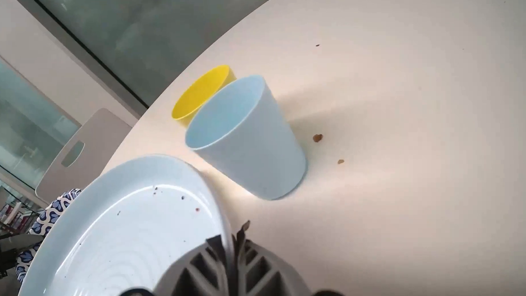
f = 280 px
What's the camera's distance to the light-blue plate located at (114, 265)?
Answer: 20.5 centimeters
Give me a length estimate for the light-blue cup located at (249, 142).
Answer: 10.3 centimeters
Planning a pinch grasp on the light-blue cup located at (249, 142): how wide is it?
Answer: 6.4 centimeters
